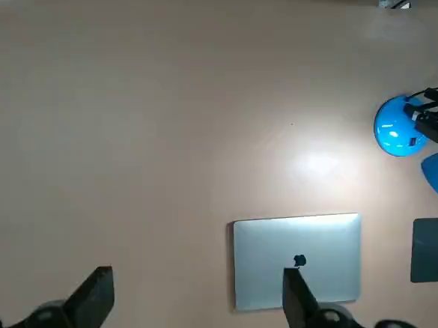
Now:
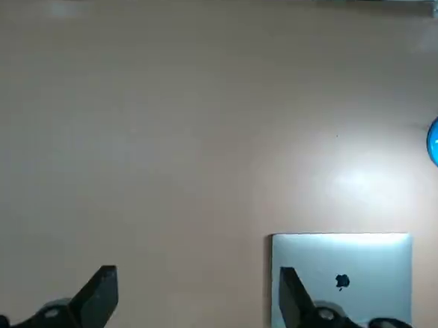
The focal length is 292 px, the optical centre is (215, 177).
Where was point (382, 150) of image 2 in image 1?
[333, 136]
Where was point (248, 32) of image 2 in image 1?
[200, 22]
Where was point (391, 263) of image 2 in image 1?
[342, 242]
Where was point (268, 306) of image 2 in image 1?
[232, 289]
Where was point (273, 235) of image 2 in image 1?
[234, 222]
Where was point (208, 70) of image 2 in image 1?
[162, 61]
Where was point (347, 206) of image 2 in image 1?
[301, 191]
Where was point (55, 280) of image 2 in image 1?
[19, 280]
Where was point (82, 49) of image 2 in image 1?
[26, 40]
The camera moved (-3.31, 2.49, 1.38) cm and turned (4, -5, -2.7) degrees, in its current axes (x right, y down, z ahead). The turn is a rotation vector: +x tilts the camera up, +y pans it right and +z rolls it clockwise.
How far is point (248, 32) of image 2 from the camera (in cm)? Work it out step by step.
Match in image 1: (200, 22)
Lens distortion: small
With the camera's turn undone = (200, 22) rotated by (-4, 5, 2.7) degrees = (232, 47)
Shift in x = 232 - 248 = -16 px
Pixels from centre = 232 - 215 = 17 px
Depth = (focal length * move right - pixels from centre * move ahead) / shift = (292 * (-3.31) - 17 * 1.38) / (-16) = (-966.52 - 23.46) / (-16) = -989.98 / (-16) = 61.9 cm
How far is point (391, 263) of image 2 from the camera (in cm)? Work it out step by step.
Match in image 1: (342, 242)
Lens distortion: small
With the camera's turn undone = (342, 242) rotated by (-4, 5, 2.7) degrees = (372, 274)
Shift in x = 372 - 391 = -19 px
Pixels from centre = 372 - 215 = 157 px
Depth = (focal length * move right - pixels from centre * move ahead) / shift = (292 * (-3.31) - 157 * 1.38) / (-19) = (-966.52 - 216.66) / (-19) = -1183.18 / (-19) = 62.3 cm
